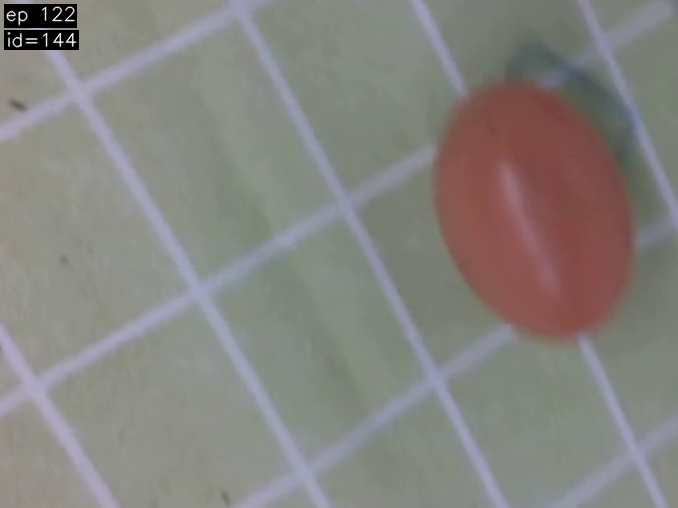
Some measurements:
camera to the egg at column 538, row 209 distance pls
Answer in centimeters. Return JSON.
{"estimate_cm": 21.4}
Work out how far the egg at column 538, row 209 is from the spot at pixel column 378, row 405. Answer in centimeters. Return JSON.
{"estimate_cm": 6.8}
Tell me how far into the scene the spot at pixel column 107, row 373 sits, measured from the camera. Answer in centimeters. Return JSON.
{"estimate_cm": 22.8}
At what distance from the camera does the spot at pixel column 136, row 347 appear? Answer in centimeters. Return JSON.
{"estimate_cm": 23.0}
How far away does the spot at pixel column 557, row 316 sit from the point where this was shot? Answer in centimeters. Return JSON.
{"estimate_cm": 22.0}
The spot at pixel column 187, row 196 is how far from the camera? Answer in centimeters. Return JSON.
{"estimate_cm": 23.1}
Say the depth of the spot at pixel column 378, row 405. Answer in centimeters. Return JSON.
{"estimate_cm": 24.9}
